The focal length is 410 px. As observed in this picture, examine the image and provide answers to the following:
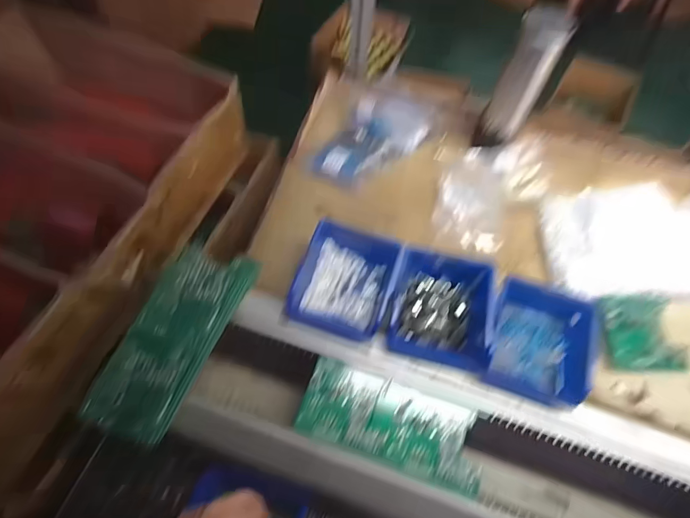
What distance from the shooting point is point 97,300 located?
1.607ft

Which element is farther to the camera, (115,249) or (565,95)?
(565,95)

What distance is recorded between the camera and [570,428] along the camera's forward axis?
48.5 cm

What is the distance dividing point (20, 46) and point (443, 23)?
158.8 centimetres

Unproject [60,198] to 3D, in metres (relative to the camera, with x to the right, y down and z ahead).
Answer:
(-0.465, -0.100, 0.671)

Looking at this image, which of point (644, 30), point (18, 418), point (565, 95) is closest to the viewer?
point (18, 418)

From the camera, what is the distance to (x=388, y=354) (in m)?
0.52

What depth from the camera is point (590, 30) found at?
2.19 meters

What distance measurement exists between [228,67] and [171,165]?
0.91 metres

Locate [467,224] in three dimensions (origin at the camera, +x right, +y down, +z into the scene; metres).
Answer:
(0.183, -0.052, 0.612)

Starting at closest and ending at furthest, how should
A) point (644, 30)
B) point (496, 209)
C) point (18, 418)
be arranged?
point (18, 418), point (496, 209), point (644, 30)

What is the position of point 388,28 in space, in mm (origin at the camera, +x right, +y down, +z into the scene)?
(166, -881, 1568)

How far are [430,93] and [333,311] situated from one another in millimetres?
1382

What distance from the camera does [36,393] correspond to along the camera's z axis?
0.46 metres

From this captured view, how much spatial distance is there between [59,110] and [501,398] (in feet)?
2.50

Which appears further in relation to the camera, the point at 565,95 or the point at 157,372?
the point at 565,95

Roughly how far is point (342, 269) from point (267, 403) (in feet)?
0.77

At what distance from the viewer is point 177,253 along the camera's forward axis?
25.30 inches

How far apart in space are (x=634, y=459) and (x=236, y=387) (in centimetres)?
50.1

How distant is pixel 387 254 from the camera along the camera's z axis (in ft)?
1.91

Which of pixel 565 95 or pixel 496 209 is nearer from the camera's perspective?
pixel 496 209

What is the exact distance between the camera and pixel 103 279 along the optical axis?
48.3 cm

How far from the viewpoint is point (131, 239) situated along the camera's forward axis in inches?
19.75
